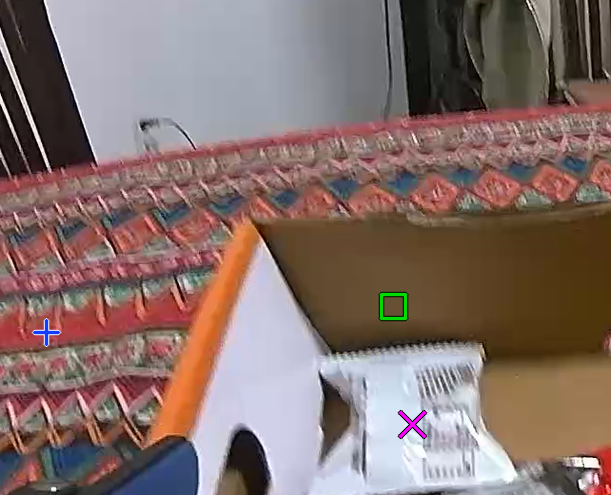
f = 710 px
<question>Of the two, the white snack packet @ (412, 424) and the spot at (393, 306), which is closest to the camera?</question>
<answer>The white snack packet @ (412, 424)</answer>
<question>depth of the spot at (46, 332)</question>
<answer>347 millimetres</answer>
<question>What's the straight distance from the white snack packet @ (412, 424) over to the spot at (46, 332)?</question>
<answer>210 millimetres</answer>
